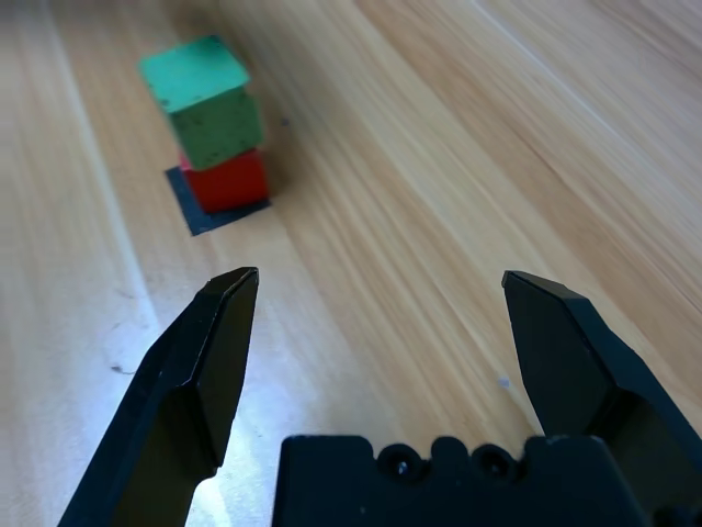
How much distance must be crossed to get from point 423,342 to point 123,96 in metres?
0.258

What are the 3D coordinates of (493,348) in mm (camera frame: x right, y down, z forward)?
(72, 42, 209)

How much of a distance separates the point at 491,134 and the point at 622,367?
22.2 cm

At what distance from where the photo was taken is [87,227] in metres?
0.243

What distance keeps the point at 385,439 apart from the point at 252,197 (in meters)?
0.147

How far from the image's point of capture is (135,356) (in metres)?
0.209

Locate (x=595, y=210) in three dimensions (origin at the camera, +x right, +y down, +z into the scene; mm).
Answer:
(142, -30, 244)

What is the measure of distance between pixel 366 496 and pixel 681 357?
211 millimetres

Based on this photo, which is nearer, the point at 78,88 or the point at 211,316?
the point at 211,316

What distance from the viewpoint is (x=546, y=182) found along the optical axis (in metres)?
0.255

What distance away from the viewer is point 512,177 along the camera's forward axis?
258 mm

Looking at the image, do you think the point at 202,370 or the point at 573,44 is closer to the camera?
the point at 202,370

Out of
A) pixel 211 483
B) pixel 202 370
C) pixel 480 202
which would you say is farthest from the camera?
pixel 480 202

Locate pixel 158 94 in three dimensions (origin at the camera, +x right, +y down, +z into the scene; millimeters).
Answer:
(-80, -72, 185)

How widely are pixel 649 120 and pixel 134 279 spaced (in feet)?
1.060

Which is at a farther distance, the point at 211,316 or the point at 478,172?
the point at 478,172

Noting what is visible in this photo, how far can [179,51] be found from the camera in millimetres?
199

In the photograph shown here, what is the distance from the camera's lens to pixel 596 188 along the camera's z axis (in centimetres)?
25.1

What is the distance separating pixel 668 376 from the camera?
0.195 m

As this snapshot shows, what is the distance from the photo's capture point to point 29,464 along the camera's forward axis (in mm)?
185

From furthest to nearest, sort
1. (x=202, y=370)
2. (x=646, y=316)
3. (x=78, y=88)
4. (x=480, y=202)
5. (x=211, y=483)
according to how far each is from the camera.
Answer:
(x=78, y=88)
(x=480, y=202)
(x=646, y=316)
(x=211, y=483)
(x=202, y=370)

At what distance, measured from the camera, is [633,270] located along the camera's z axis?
224 millimetres

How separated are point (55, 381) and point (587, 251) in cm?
27.7
